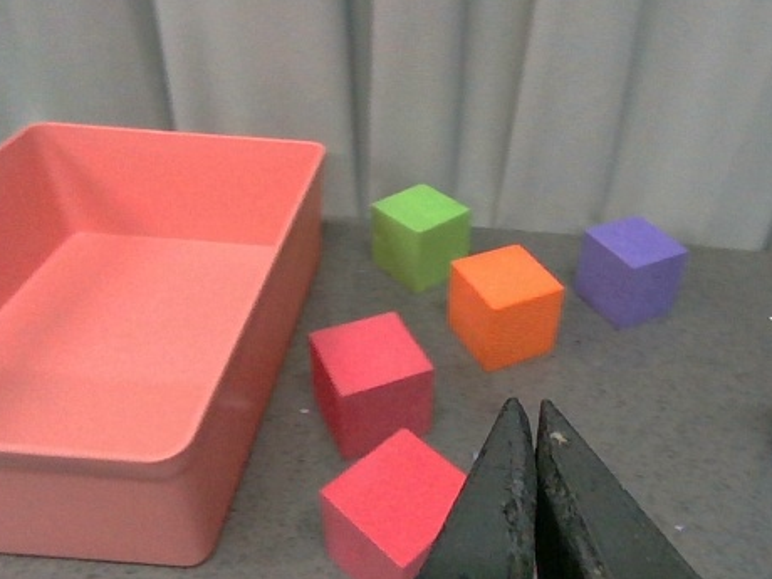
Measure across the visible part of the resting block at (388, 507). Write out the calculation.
True size ~ 7.8 cm
Edge pixels: (341, 568), (433, 451)
Apparent size = sqrt((433 - 341)**2 + (568 - 451)**2) = 149 px
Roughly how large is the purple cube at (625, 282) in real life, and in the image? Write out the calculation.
True size ~ 9.5 cm
Edge pixels: (614, 326), (643, 218)
Apparent size = sqrt((643 - 614)**2 + (326 - 218)**2) = 112 px
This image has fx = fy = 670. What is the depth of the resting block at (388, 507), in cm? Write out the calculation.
Depth = focal length * true size / apparent size = 670 * 7.8 / 149 = 35.1 cm
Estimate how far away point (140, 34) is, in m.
0.584
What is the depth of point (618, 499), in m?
0.077
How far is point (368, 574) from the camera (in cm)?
33.2
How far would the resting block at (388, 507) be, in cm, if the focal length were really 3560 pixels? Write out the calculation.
Depth = focal length * true size / apparent size = 3560 * 7.8 / 149 = 186.4 cm
